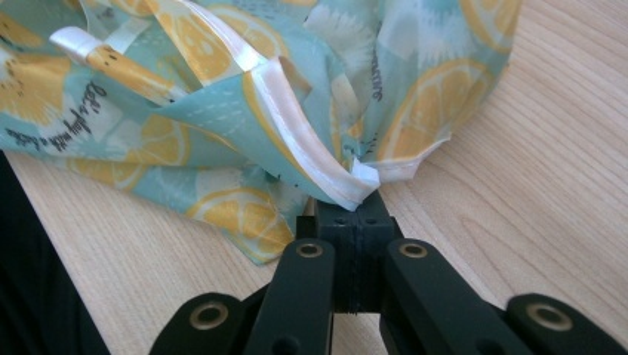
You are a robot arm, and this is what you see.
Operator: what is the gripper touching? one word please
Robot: fabric
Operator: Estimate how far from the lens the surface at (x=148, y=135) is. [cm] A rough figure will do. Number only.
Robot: 12
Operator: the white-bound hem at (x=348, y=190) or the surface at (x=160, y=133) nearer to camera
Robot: white-bound hem at (x=348, y=190)
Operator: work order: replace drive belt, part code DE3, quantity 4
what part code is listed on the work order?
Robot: DE3
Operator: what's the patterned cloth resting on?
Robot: a light wood-grain surface
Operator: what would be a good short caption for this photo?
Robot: robot gripper at a lemon-print cloth
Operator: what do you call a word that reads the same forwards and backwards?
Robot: it's called a palindrome.
